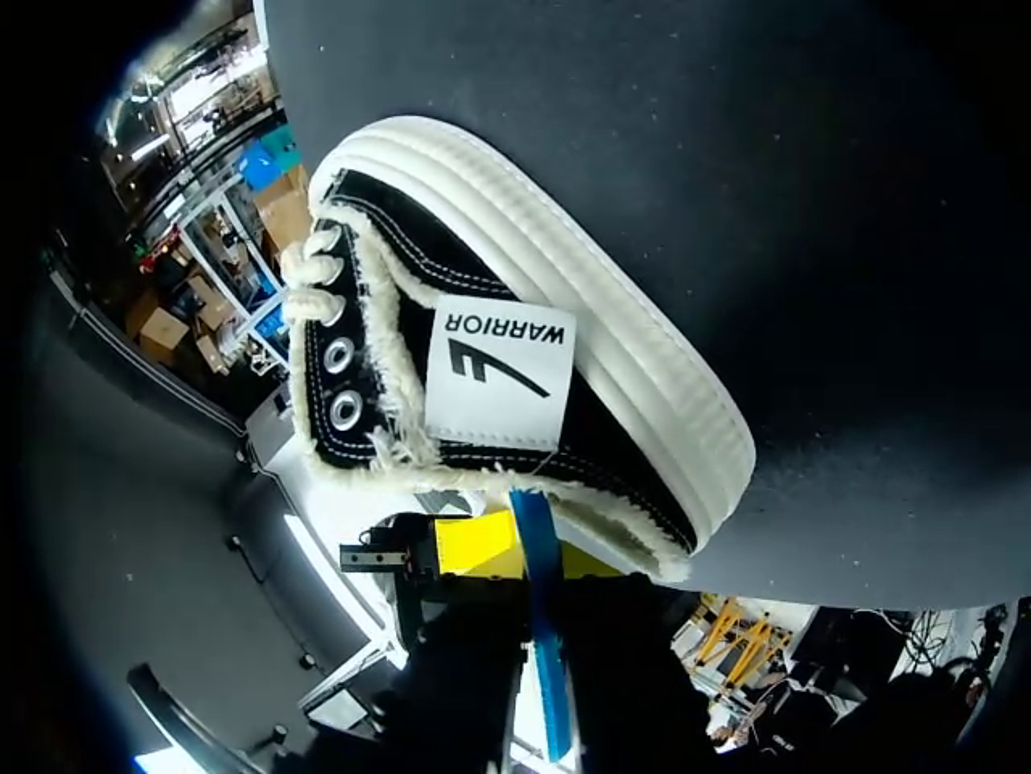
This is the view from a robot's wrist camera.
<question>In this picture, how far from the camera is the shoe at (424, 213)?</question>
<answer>9.2 centimetres</answer>
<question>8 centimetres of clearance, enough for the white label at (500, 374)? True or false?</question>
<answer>True</answer>
